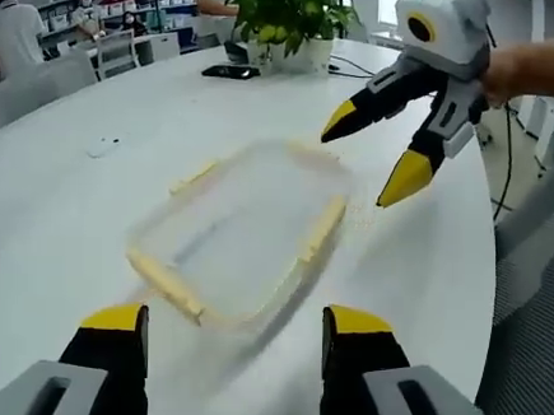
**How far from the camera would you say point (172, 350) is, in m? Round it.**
0.17

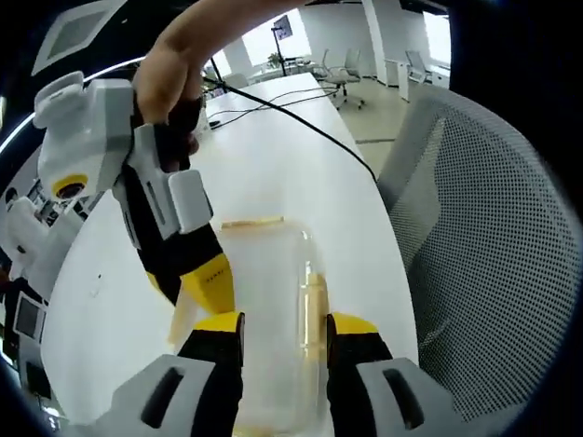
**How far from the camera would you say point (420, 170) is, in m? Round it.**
0.21

